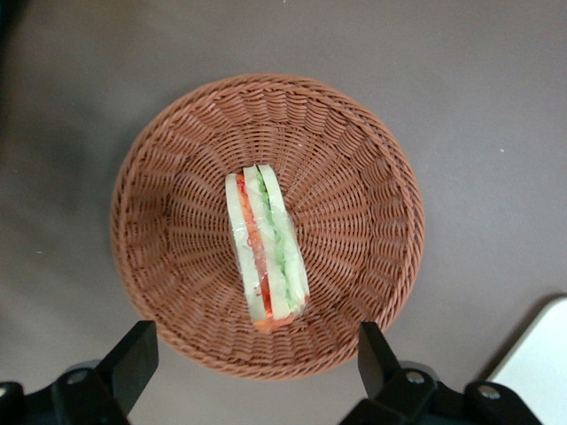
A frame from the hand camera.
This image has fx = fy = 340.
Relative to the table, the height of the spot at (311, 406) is 0.0 cm.
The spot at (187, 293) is 1.6 cm above the table.
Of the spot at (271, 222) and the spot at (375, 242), the spot at (271, 222) is higher.
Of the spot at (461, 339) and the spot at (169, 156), the spot at (461, 339) is lower.
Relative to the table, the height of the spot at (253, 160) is 1.6 cm.
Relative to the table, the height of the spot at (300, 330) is 1.9 cm.
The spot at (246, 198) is 5.6 cm above the table.
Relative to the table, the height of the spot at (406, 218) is 5.4 cm.
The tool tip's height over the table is 21.3 cm.
